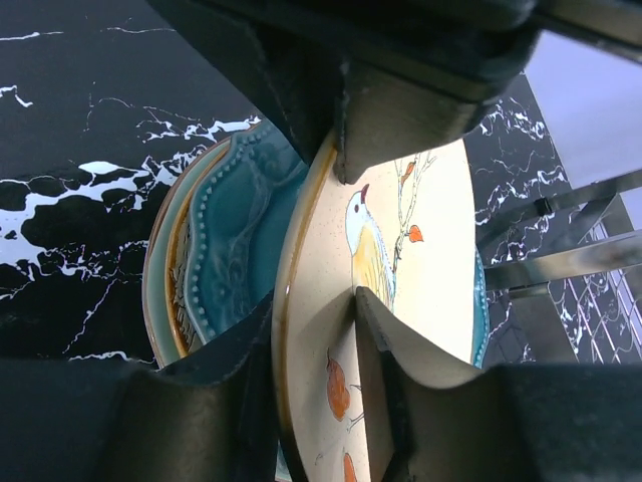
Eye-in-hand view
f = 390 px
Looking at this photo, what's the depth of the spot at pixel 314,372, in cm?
The spot at pixel 314,372 sits about 10.9 cm away.
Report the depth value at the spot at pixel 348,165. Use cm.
The spot at pixel 348,165 sits about 10.5 cm away.
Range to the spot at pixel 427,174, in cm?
20.2 cm from the camera.
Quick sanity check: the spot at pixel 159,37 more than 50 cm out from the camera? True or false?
false
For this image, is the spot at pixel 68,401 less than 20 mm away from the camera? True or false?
false
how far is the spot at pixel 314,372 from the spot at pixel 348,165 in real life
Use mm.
Approximately 57 mm.
